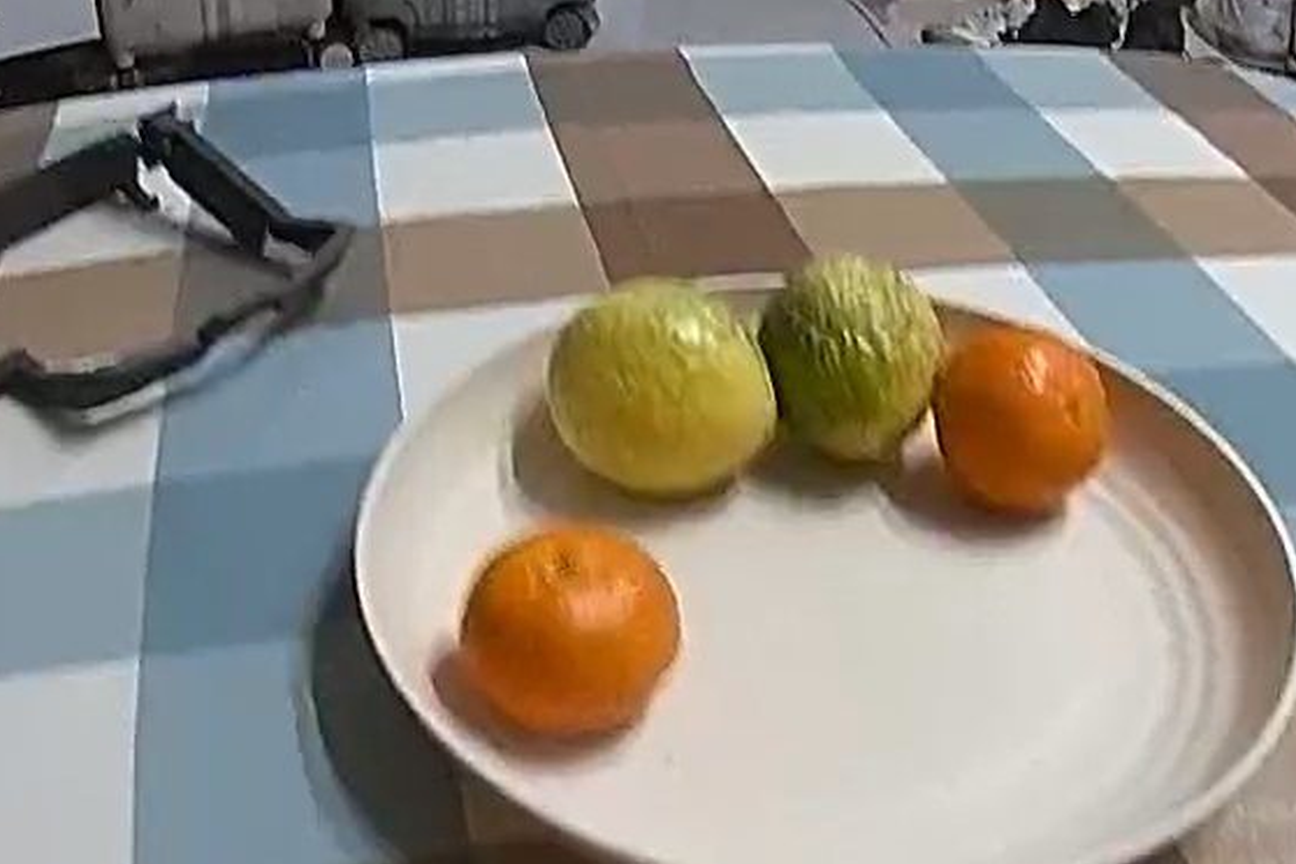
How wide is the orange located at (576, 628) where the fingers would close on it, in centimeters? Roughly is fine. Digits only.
4
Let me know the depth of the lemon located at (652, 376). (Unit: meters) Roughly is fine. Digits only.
0.31
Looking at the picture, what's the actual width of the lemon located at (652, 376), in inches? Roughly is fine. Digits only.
2
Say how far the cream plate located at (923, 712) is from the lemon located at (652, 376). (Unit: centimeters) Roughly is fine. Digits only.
9
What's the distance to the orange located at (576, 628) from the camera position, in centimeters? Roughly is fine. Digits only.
26
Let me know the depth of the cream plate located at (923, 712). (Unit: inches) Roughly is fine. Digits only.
11
